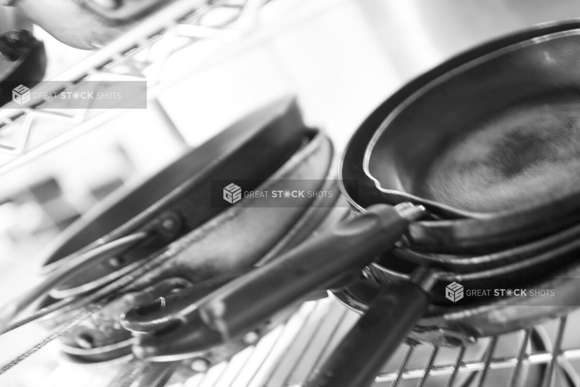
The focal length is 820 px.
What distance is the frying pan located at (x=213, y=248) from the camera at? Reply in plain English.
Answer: Its depth is about 63.6 centimetres.
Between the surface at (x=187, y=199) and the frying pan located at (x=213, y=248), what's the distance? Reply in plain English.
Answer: Roughly 4.4 centimetres in a straight line.
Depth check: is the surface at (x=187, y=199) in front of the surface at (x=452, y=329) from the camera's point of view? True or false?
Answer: False
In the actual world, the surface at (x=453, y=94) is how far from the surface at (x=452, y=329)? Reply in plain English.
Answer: About 27.8 centimetres apart.
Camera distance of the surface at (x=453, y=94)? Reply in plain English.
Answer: The surface at (x=453, y=94) sits about 71.9 centimetres away.
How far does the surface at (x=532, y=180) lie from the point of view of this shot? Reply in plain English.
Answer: I'd estimate 59.0 centimetres.
